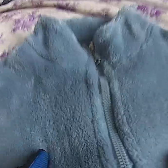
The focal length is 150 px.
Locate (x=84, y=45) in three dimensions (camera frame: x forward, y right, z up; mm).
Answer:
(177, 0, 46)

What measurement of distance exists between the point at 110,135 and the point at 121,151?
0.01 metres

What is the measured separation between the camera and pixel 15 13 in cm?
32.0

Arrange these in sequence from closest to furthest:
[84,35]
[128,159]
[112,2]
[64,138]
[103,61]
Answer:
[128,159] → [64,138] → [103,61] → [84,35] → [112,2]

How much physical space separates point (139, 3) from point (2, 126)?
0.28m

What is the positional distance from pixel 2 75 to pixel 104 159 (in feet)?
0.48

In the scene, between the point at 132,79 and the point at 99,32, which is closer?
the point at 132,79

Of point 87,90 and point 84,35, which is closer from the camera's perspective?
point 87,90

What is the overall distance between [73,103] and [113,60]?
6.3 centimetres

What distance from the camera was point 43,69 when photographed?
6.24 inches

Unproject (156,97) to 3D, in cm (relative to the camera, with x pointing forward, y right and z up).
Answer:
(11.3, 5.8, -1.0)

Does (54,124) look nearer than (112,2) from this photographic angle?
Yes

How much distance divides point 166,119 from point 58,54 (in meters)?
0.12

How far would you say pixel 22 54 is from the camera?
16.6cm

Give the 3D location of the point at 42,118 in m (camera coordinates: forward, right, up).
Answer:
(0.120, -0.035, -0.027)

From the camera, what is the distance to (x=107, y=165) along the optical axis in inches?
3.19

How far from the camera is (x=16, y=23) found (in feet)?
0.94

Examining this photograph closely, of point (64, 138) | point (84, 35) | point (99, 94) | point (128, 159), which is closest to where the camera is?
point (128, 159)

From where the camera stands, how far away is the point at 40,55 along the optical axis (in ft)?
0.54

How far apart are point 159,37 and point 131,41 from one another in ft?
0.15

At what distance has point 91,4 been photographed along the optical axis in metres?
0.26

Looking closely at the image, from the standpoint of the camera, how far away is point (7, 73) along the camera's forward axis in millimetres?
163

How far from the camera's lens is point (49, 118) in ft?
0.39
